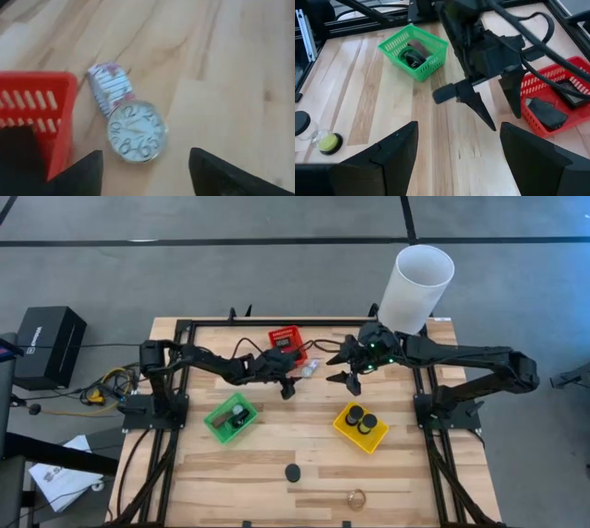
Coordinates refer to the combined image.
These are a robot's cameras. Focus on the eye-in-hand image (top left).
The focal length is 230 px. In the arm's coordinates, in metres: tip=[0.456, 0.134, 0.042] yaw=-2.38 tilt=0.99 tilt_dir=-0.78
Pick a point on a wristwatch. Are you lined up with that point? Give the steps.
Wristwatch: pixel (137, 130)
Where the gripper would land if lowered vertically: (147, 190)
Error right in the image ≈ -0.006 m
Error up in the image ≈ 0.032 m
Image right, in the arm's axes = (cos(yaw), sin(yaw)) = (cos(-2.38), sin(-2.38)) = (-0.724, -0.690)
Image up, in the arm's axes = (-sin(yaw), cos(yaw)) = (0.690, -0.724)
Move = error right * image right + error up * image up = -0.006 * (-0.724, -0.690) + 0.032 * (0.690, -0.724) = (0.026, -0.019) m
Target = tip + move = (0.456, 0.134) + (0.026, -0.019) = (0.482, 0.115) m
Distance to move = sqrt(0.026^2 + (-0.019)^2) = 0.032 m
Lined up (within 0.02 m)? 0.032 >= 0.02, so no
